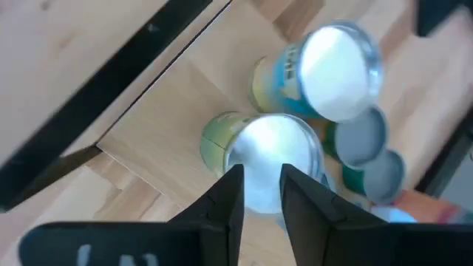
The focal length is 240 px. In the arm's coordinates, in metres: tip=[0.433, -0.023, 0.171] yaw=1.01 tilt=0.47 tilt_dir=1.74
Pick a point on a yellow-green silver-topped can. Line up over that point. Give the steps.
Yellow-green silver-topped can: at (270, 159)
Spot straight below the gripper: (224, 156)
Error right in the picture ≈ 0.021 m
Error up in the picture ≈ 0.001 m
Picture right, in the arm's axes = (cos(yaw), sin(yaw)) = (cos(1.01), sin(1.01)) = (0.532, 0.847)
Picture up, in the arm's axes = (-sin(yaw), cos(yaw)) = (-0.847, 0.532)
Move = error right × picture right + error up × picture up = 0.021 × (0.532, 0.847) + 0.001 × (-0.847, 0.532) = (0.010, 0.018) m
New position = tip + move = (0.433, -0.023) + (0.010, 0.018) = (0.443, -0.005) m
Distance to move = √(0.010² + 0.018²) = 0.021 m
Lined up before the move (within 0.02 m)? 0.021 ≥ 0.02, so no
